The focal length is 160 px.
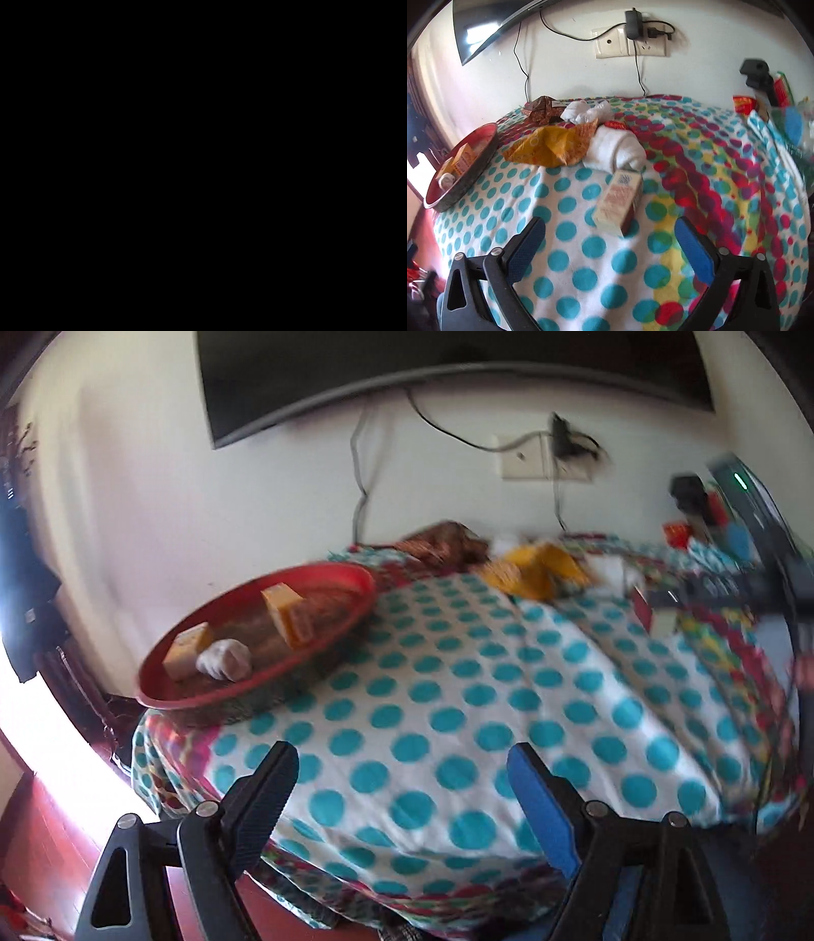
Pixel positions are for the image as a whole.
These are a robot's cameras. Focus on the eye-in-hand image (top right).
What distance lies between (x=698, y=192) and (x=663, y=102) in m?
0.265

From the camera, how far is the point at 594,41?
0.928 ft

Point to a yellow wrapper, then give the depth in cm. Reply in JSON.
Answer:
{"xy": [554, 145], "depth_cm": 19.6}

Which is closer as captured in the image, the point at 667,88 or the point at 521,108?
the point at 667,88

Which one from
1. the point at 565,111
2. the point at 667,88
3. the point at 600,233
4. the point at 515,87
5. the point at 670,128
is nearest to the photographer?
the point at 600,233

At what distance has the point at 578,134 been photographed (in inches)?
9.44

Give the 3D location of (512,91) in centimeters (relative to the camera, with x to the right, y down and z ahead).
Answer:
(-37.5, -31.0, 45.8)

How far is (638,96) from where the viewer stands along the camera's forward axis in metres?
0.375

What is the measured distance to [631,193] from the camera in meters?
0.144

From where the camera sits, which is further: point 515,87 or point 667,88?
point 515,87

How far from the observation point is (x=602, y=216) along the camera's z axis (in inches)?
5.24

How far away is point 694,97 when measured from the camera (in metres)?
0.322

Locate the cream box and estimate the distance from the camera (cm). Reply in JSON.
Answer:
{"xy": [618, 201], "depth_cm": 14.0}

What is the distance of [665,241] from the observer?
13.2 centimetres

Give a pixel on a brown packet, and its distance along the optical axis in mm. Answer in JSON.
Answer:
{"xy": [542, 107], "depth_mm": 299}

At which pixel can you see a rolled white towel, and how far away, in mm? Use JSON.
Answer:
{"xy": [618, 151], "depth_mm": 177}

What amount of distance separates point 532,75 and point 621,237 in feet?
1.725

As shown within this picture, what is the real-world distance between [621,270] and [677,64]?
0.403 metres

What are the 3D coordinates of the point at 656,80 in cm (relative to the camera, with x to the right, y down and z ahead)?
(11.4, -22.8, 32.7)

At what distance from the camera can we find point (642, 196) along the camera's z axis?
172 mm

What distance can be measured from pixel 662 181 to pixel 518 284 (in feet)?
0.672
